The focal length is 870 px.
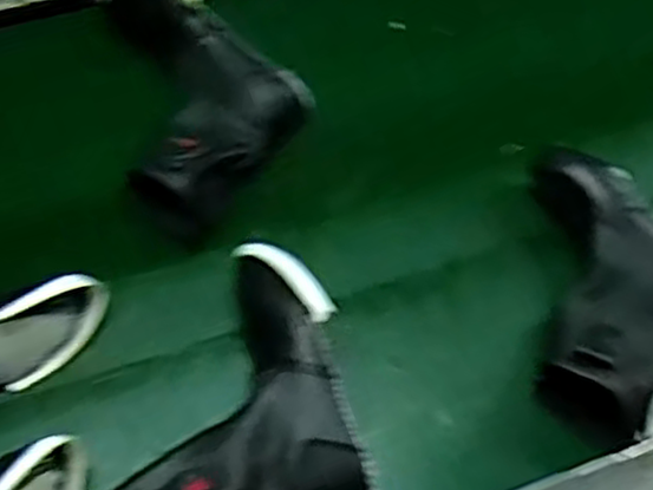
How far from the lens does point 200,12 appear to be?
1.041 m

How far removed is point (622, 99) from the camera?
1.504 meters

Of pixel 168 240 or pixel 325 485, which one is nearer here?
pixel 325 485

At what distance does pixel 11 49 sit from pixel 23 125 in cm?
10.0

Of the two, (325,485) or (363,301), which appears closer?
(325,485)

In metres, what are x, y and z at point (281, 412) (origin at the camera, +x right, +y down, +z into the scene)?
(-0.042, 0.156, 0.804)

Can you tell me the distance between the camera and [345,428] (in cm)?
81.7

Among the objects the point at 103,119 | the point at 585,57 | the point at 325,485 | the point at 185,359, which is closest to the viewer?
the point at 325,485

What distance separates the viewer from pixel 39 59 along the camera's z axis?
3.358ft

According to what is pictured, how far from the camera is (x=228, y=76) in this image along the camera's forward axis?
3.354ft

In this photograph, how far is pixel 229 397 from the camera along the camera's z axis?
3.022 ft

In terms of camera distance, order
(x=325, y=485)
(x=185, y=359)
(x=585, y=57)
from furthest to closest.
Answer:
(x=585, y=57) > (x=185, y=359) > (x=325, y=485)

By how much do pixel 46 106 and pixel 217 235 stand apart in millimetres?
254

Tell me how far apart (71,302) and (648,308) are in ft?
1.958

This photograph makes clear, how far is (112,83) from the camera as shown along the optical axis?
1021 millimetres

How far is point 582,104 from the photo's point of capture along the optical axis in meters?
1.488

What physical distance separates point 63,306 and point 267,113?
32.2 cm

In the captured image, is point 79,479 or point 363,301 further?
point 363,301

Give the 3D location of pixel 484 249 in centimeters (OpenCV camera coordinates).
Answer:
(18.2, 0.6, 102.4)

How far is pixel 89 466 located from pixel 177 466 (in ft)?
0.380

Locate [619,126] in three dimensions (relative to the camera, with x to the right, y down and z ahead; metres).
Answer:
(0.495, -0.199, 1.524)

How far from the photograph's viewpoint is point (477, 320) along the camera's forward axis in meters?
0.982

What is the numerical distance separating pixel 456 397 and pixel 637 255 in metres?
0.242
